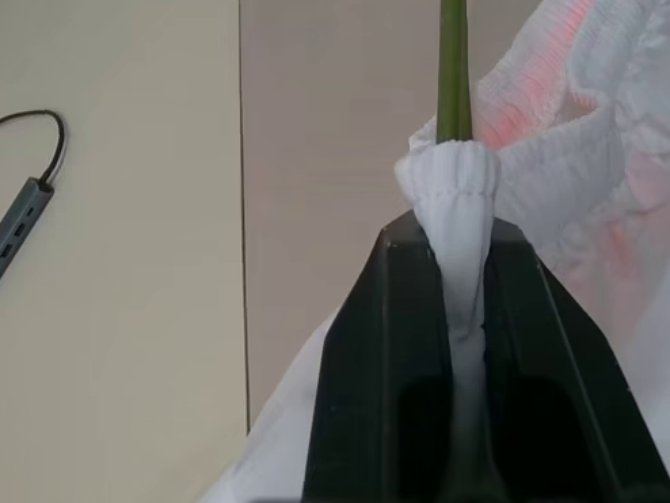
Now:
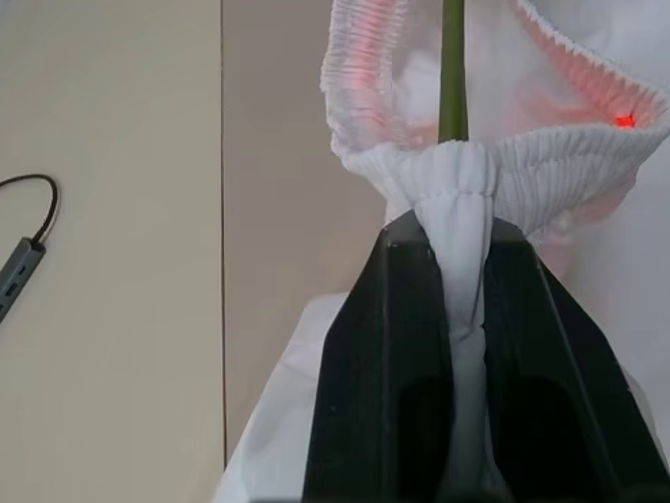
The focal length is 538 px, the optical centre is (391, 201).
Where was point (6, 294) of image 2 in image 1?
[14, 235]
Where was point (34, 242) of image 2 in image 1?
[42, 182]
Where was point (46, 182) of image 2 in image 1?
[52, 118]
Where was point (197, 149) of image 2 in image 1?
[210, 89]
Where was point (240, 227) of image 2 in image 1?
[258, 173]
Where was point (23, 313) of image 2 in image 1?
[32, 255]
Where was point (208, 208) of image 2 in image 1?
[222, 152]
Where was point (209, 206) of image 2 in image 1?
[224, 150]
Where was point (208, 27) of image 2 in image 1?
out of view
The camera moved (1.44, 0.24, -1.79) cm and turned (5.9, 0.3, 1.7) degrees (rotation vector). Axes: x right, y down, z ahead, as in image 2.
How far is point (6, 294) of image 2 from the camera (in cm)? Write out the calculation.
Same point in image 1: (14, 235)
Lens distortion: too large to triangulate
Estimated depth ≈ 44.0 cm
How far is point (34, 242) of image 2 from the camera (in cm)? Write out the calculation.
Same point in image 1: (42, 182)
Lens distortion: small
Without the rotation = (42, 182) rotated by (-5.9, -0.3, -1.7) degrees = (37, 248)
Shift in y = 248 - 242 = 6 px, too small to triangulate
Estimated depth ≈ 45.4 cm
